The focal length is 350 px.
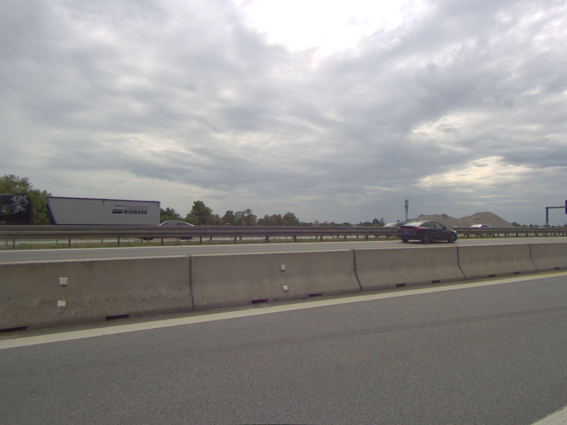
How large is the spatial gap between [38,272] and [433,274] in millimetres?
8010

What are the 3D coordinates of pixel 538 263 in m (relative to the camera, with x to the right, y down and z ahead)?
(7.90, 1.52, 11.01)

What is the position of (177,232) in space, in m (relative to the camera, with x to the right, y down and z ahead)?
(-5.39, 0.96, 17.49)

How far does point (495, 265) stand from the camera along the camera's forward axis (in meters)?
9.88

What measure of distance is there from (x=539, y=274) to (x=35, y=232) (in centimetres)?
1805

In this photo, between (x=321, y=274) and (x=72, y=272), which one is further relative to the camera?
(x=321, y=274)

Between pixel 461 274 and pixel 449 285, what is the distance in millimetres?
1567

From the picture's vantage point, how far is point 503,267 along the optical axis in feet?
33.0

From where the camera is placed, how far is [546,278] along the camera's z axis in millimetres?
8961

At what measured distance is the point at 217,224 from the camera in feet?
61.9

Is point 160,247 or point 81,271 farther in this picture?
point 160,247

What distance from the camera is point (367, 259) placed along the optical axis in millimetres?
7660

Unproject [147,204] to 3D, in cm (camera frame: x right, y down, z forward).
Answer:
(-1350, -74, 3419)

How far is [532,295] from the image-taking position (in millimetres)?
6951

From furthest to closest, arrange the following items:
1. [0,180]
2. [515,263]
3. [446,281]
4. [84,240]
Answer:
[0,180], [84,240], [515,263], [446,281]

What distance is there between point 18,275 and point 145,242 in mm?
12915

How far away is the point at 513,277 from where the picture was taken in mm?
9113

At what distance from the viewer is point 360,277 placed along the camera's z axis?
7350mm

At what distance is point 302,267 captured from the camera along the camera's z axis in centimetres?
676

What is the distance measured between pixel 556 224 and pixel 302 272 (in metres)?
44.8

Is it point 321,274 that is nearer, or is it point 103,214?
point 321,274

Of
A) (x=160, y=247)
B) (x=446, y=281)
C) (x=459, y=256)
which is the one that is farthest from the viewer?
(x=160, y=247)

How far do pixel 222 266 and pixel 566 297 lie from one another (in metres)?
6.55
